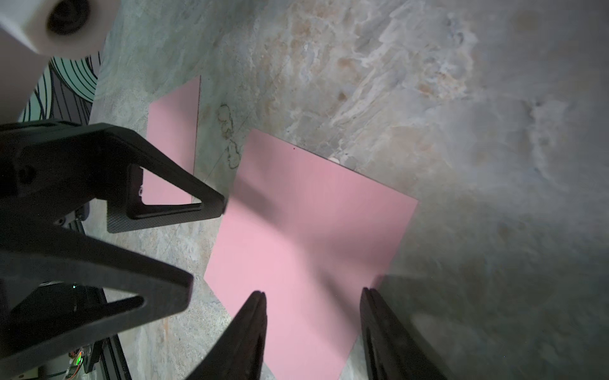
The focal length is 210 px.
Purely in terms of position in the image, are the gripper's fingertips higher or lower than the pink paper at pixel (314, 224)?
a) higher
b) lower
b
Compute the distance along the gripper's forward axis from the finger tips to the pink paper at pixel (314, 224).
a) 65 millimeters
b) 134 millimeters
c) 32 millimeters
c
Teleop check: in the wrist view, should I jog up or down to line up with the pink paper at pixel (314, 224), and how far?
Up 20 millimeters.
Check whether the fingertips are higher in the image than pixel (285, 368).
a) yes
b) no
a
